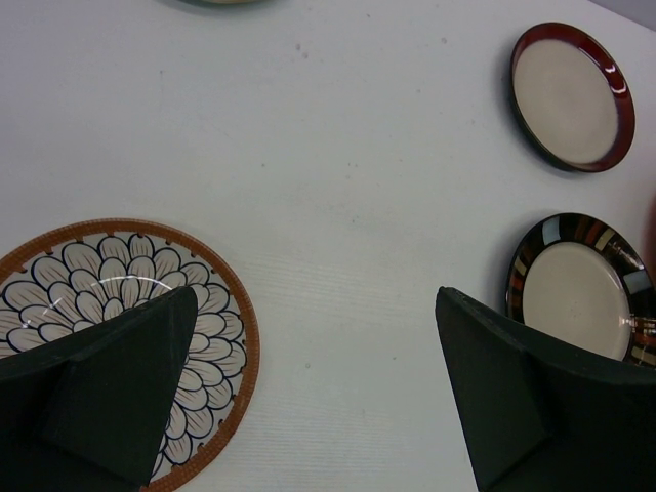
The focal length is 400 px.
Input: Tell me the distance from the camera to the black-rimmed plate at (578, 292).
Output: 450mm.
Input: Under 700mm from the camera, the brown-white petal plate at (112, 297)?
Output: Yes.
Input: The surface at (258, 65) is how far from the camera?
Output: 385mm.
